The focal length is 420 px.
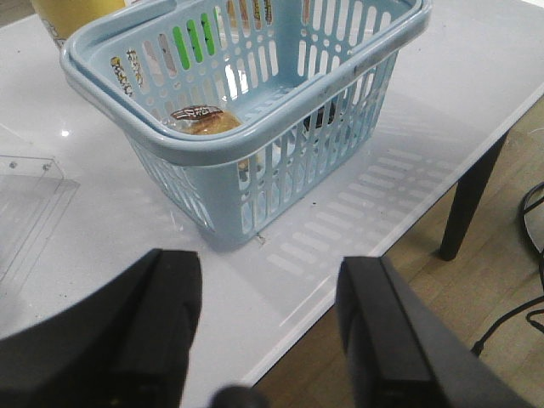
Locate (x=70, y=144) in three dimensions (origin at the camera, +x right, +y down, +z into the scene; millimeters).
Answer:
(-270, -55, 562)

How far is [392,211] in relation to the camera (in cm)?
46.9

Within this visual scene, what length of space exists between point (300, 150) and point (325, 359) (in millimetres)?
848

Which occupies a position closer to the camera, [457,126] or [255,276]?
[255,276]

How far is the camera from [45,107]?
0.615m

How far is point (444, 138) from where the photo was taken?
1.760 ft

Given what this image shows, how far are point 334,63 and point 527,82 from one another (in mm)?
288

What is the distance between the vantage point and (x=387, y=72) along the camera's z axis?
43.5 centimetres

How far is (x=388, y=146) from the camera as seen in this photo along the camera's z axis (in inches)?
20.95

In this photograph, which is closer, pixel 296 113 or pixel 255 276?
pixel 296 113

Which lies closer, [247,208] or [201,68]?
[247,208]

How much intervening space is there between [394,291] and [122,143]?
0.521m

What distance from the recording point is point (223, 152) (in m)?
0.288

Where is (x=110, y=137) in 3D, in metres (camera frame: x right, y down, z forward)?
(-0.219, -0.065, 0.566)

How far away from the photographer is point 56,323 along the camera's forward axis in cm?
7.7

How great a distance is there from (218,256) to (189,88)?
0.672 feet

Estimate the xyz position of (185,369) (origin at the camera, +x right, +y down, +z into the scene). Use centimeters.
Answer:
(-2.0, 4.3, 9.8)

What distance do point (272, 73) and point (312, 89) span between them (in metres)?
0.287

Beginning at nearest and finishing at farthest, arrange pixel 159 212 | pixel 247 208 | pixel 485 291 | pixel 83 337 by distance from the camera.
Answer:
pixel 83 337, pixel 247 208, pixel 159 212, pixel 485 291

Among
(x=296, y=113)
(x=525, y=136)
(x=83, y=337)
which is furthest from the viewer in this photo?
(x=525, y=136)

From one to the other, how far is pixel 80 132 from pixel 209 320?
337mm

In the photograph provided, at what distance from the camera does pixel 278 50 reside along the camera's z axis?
57.0cm

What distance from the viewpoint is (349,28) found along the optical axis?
49.1 cm
